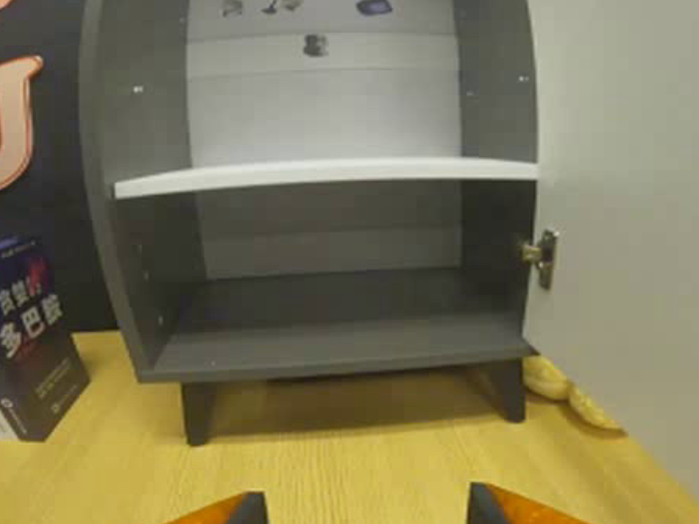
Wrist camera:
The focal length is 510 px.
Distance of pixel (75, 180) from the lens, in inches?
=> I'd estimate 33.0 inches.
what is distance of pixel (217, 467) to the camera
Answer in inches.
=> That's 18.5 inches.
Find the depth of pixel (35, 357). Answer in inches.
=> I'd estimate 21.3 inches.
